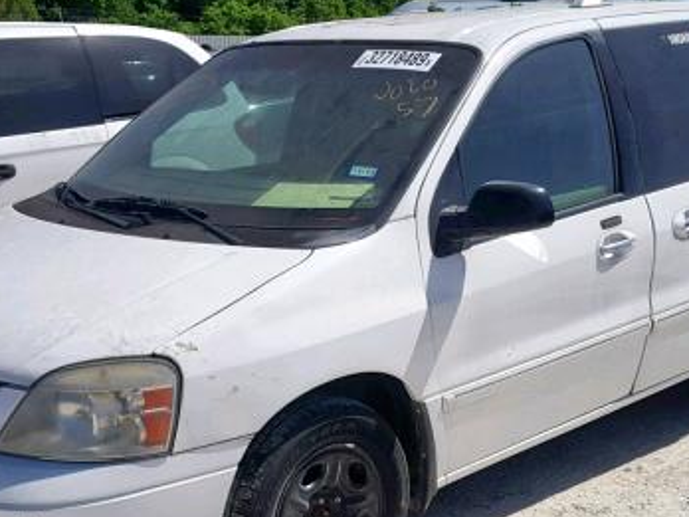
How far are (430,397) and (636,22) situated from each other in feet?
6.25

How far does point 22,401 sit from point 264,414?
66 centimetres

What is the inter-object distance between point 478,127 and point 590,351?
0.91 m

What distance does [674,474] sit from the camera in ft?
17.3

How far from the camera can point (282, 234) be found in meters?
4.06

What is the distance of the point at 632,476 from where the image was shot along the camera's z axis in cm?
525

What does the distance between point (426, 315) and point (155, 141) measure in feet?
4.71

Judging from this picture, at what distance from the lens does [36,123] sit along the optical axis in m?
8.03

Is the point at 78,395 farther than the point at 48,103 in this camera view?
No

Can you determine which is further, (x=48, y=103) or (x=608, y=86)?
(x=48, y=103)

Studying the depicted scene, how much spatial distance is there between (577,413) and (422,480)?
81 centimetres

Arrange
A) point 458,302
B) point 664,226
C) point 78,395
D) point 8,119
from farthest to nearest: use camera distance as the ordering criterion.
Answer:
point 8,119
point 664,226
point 458,302
point 78,395

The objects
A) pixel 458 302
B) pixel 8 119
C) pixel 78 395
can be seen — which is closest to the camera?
pixel 78 395

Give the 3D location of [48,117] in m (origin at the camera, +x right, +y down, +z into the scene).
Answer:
(-1.80, -0.85, 8.10)

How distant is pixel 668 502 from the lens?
16.3ft

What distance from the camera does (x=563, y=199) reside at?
464 cm

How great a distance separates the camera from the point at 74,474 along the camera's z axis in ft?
11.4

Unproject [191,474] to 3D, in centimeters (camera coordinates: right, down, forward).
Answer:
(-42, 59, 357)

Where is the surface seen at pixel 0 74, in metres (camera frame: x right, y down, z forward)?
(-2.07, -1.10, 8.02)

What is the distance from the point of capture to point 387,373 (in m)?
4.00

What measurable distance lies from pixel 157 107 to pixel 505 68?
1451 mm

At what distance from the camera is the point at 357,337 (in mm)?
3896

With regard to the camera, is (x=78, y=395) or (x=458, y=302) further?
(x=458, y=302)
